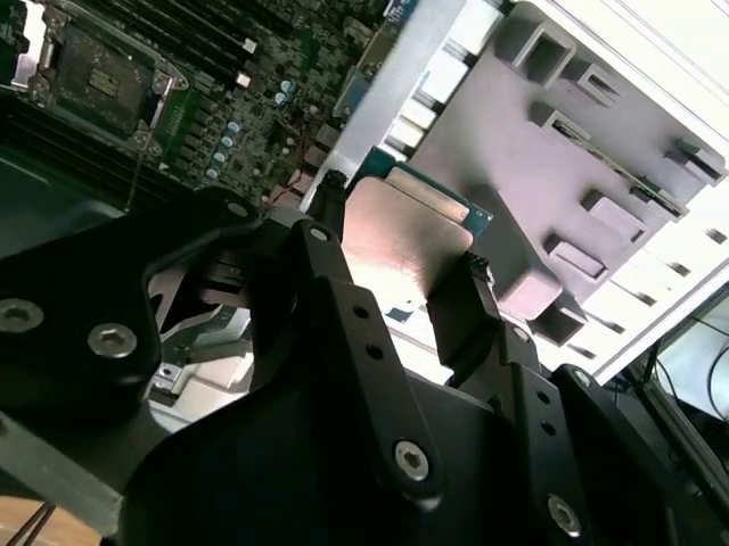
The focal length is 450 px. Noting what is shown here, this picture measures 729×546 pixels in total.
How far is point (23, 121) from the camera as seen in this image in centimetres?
32.7

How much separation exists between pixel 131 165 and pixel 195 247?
11.84 inches

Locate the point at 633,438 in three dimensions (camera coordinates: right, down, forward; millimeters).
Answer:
(58, 36, 95)

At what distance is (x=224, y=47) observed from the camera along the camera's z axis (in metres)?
0.302

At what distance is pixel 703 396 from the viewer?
1481mm

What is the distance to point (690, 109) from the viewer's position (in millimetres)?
340

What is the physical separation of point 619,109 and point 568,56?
82 mm

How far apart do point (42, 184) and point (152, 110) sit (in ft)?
0.347

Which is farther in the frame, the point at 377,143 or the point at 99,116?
the point at 99,116

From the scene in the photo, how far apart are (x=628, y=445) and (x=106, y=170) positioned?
0.375 m

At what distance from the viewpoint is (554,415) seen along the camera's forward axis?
8.8 centimetres

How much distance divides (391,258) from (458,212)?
26 mm

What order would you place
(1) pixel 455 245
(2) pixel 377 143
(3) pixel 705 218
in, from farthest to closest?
(3) pixel 705 218 > (2) pixel 377 143 > (1) pixel 455 245

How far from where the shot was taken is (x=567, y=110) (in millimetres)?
336

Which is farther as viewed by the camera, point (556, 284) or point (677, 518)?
point (556, 284)

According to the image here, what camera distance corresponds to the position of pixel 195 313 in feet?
0.339

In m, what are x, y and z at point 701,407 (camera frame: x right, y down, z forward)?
(1.145, 0.464, 1.510)

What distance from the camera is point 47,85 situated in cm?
31.2

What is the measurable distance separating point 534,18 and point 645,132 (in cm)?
12.8

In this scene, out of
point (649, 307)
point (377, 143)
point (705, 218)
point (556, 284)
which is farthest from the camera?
point (649, 307)

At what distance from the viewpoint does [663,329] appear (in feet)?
1.471

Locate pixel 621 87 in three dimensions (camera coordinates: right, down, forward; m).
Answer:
(0.179, -0.128, 0.310)

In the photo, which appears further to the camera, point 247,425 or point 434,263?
point 434,263
